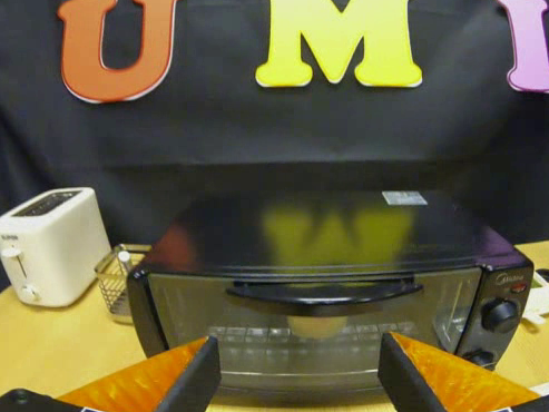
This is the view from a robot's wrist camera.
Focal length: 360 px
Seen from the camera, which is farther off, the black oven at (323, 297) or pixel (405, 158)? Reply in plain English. I'd go with pixel (405, 158).
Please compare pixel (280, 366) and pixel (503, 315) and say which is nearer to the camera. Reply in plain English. Closer: pixel (503, 315)
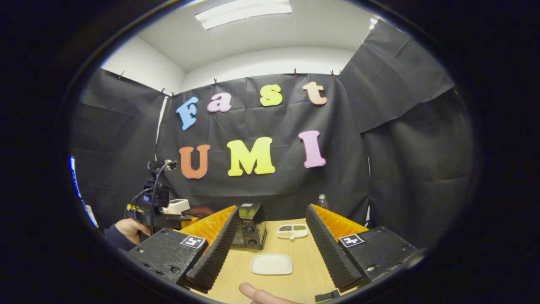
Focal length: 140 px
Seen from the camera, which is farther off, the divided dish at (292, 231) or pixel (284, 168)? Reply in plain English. I'd go with pixel (284, 168).
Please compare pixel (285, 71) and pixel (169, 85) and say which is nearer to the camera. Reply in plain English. Closer: pixel (285, 71)
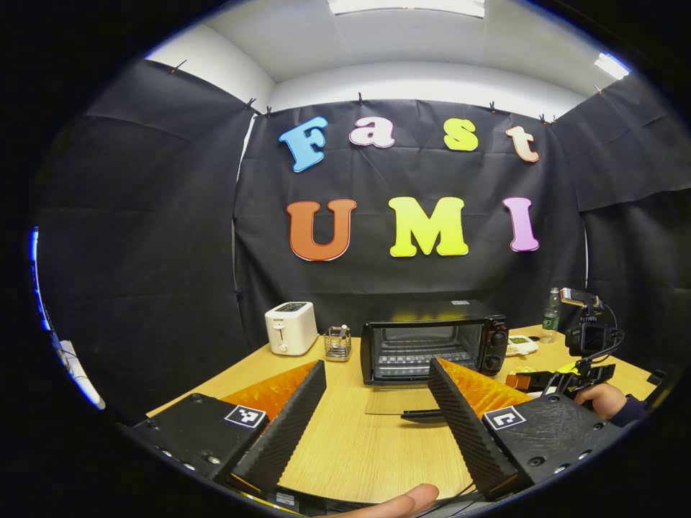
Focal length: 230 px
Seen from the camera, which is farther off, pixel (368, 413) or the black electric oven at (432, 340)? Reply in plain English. I'd go with the black electric oven at (432, 340).
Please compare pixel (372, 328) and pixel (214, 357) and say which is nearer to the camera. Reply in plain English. Closer: pixel (372, 328)
